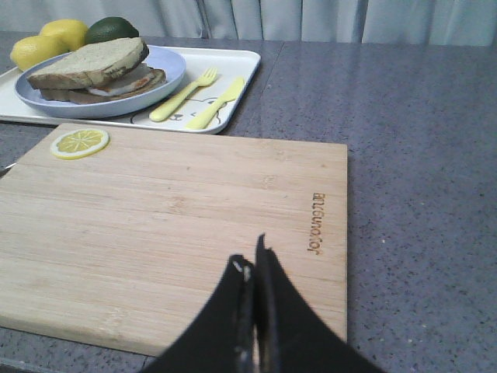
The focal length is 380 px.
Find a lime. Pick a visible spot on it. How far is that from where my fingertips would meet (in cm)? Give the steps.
Where the fingertips would meet: pixel (255, 282), depth ≈ 11.7 cm
Lime: pixel (107, 29), depth ≈ 61.3 cm
Forward = object depth - fingertip depth = 61.3 - 11.7 = 49.6 cm
Right of the fingertips ≈ -22.3 cm
Down from the fingertips ≈ -26.8 cm
Total distance = √(forward² + right² + down²) = √(49.6² + (-22.3)² + (-26.8)²) = 60.6 cm
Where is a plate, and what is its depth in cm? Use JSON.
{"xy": [161, 57], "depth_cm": 61.4}
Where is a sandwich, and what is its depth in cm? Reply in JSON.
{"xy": [104, 71], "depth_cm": 45.5}
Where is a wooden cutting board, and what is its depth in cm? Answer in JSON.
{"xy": [119, 237], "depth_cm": 30.2}
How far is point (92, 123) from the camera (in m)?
0.46
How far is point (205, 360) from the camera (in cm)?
6.5
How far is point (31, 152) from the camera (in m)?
0.40
